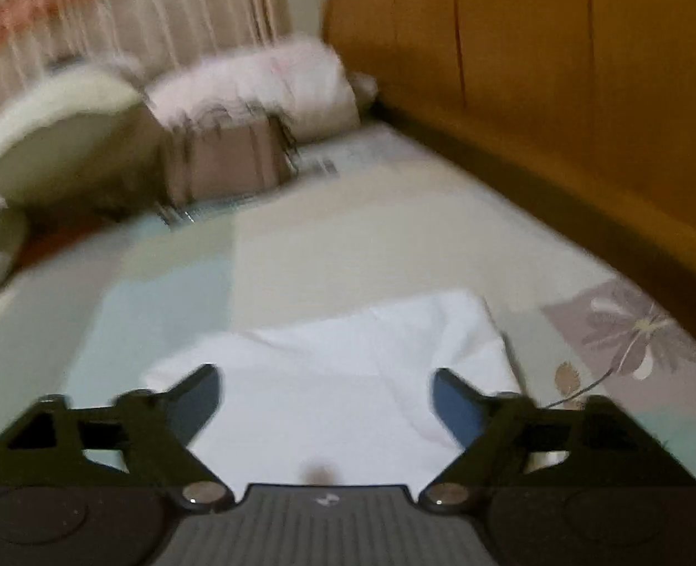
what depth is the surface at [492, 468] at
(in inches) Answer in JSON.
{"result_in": 2.6}
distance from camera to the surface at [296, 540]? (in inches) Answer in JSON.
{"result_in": 1.8}
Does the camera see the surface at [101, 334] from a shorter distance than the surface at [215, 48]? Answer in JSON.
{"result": true}
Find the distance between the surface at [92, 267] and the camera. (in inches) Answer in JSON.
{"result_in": 18.1}
